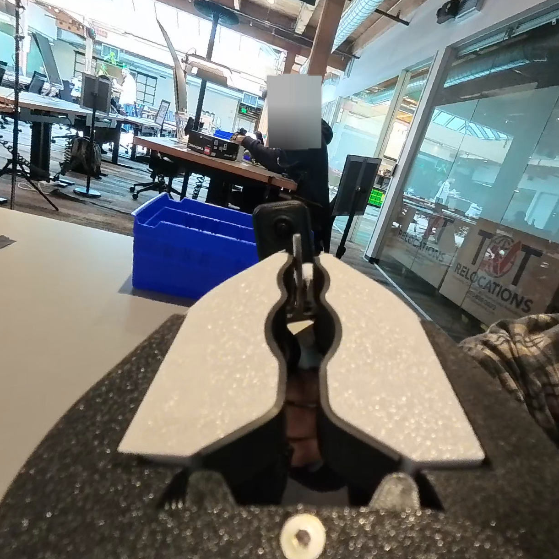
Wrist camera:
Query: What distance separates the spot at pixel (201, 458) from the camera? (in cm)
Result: 6.3
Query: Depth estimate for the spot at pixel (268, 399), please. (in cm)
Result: 7.3
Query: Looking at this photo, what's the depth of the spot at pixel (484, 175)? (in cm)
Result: 284.2
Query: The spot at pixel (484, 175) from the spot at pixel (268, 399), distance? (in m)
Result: 3.335
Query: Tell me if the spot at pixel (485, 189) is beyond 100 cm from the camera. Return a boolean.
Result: true
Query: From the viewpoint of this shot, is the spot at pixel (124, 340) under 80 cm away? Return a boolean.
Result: true
